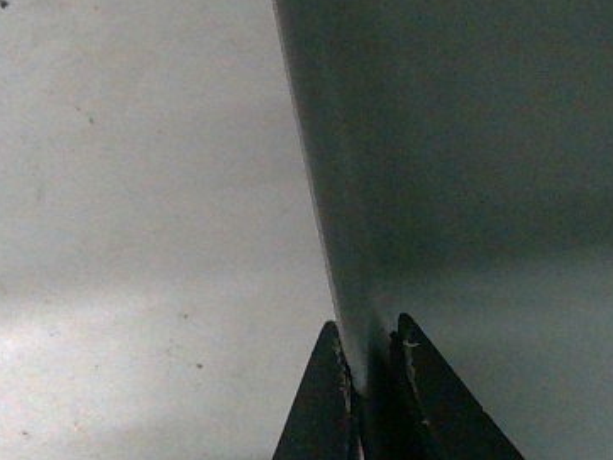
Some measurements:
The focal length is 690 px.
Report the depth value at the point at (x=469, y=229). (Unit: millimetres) It's 114 millimetres away.
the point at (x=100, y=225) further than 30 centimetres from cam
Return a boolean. False
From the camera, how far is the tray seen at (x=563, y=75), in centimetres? It's about 12.8 centimetres away.
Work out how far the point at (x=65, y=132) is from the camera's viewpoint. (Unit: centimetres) Roughly 14.7 centimetres.
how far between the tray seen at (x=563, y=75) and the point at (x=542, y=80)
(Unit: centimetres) Around 0.4 centimetres, point to point.
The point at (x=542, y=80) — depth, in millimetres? It's roughly 127 millimetres from the lens.
